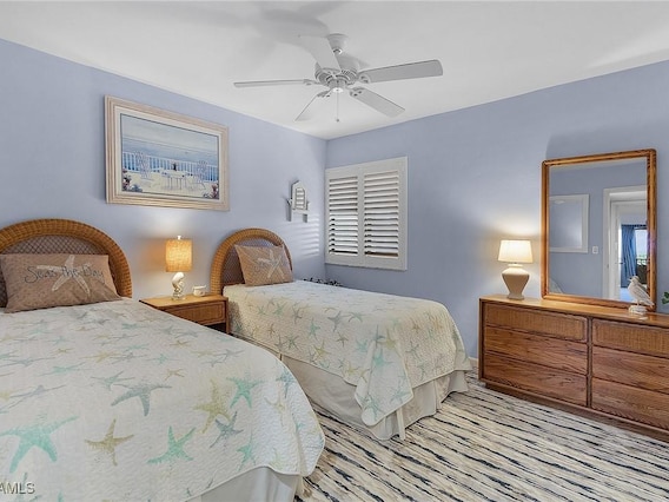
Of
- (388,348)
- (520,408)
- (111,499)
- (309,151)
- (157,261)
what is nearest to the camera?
(111,499)

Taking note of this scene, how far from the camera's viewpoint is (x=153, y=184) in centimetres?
344

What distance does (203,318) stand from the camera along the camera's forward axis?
11.0 ft

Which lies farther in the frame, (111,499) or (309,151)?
(309,151)

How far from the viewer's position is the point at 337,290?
365 centimetres

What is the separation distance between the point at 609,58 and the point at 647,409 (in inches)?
98.0

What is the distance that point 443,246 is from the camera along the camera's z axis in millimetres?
4059

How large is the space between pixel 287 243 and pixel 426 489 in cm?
325

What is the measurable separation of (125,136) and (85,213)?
2.49ft

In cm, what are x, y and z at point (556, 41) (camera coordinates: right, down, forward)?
(151, -143, 256)

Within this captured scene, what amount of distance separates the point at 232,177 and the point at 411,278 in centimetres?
232

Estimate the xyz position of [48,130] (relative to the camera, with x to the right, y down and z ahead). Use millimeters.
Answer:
(-2205, -932, 2848)

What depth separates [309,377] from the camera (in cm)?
288

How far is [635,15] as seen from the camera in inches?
88.9

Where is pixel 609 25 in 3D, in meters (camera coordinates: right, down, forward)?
(1.73, -1.42, 2.36)

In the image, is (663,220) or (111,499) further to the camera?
(663,220)

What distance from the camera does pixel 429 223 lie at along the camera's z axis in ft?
13.6

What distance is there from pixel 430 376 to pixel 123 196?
295cm

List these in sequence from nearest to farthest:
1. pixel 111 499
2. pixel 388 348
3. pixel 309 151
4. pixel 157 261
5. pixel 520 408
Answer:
pixel 111 499, pixel 388 348, pixel 520 408, pixel 157 261, pixel 309 151

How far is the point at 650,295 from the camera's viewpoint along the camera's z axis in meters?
2.82

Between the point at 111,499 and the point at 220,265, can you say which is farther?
the point at 220,265

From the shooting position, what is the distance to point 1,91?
8.69 feet

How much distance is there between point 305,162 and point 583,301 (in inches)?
134
